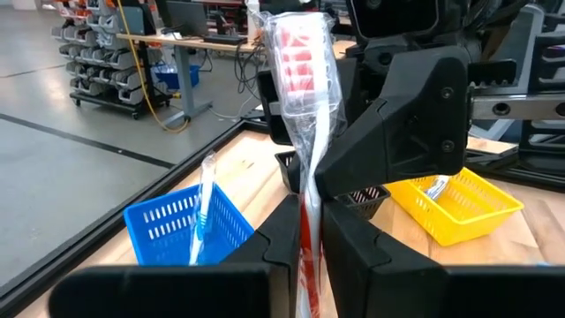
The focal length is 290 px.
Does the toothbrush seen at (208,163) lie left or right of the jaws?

Left.

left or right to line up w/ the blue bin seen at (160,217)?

Left.

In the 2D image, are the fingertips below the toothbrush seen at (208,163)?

Yes.

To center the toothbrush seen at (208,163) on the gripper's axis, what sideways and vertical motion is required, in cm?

Left by 11 centimetres / down by 7 centimetres.

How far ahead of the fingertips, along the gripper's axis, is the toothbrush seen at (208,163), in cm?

~25 centimetres.

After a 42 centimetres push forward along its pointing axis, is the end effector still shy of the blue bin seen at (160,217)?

No.

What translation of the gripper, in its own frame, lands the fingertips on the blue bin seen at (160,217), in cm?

Left by 17 centimetres / down by 13 centimetres / forward by 21 centimetres.

